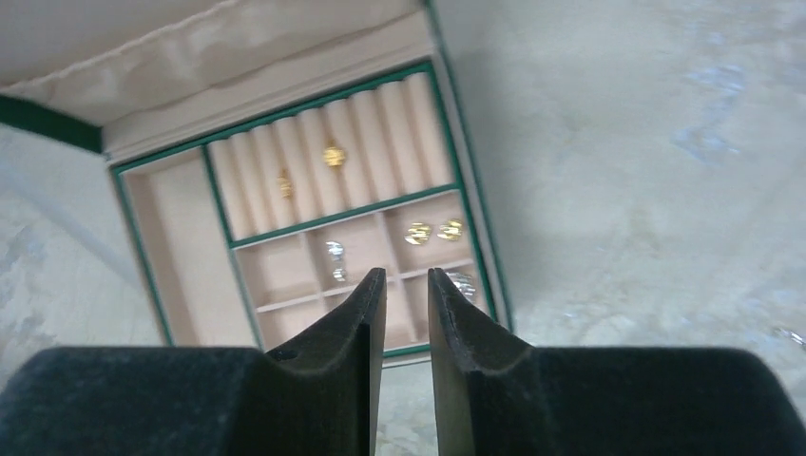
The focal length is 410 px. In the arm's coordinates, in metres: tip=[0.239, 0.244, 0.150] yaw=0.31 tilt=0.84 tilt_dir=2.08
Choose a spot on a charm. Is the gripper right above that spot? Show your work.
Charm: at (418, 235)
Spot straight below the gripper: (442, 247)
Offset right in the image ≈ -0.015 m
Offset up in the image ≈ 0.007 m
Image right, in the arm's axes = (cos(yaw), sin(yaw)) = (cos(0.31), sin(0.31)) = (0.952, 0.305)
Image up, in the arm's axes = (-sin(yaw), cos(yaw)) = (-0.305, 0.952)
Move = offset right × image right + offset up × image up = -0.015 × (0.952, 0.305) + 0.007 × (-0.305, 0.952) = (-0.016, 0.002) m
New position = tip + move = (0.239, 0.244) + (-0.016, 0.002) = (0.223, 0.246) m
Length of the move = √((-0.016)² + 0.002²) = 0.016 m
Lined up (within 0.02 m)? 0.016 < 0.02, so yes
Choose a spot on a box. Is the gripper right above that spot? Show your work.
Box: at (295, 180)
Spot straight below the gripper: (442, 247)
Offset right in the image ≈ -0.085 m
Offset up in the image ≈ 0.039 m
Image right, in the arm's axes = (cos(yaw), sin(yaw)) = (cos(0.31), sin(0.31)) = (0.952, 0.305)
Image up, in the arm's axes = (-sin(yaw), cos(yaw)) = (-0.305, 0.952)
Move = offset right × image right + offset up × image up = -0.085 × (0.952, 0.305) + 0.039 × (-0.305, 0.952) = (-0.093, 0.011) m
New position = tip + move = (0.239, 0.244) + (-0.093, 0.011) = (0.146, 0.255) m
Length of the move = √((-0.093)² + 0.011²) = 0.094 m
Lined up (within 0.02 m)? 0.094 ≥ 0.02, so no
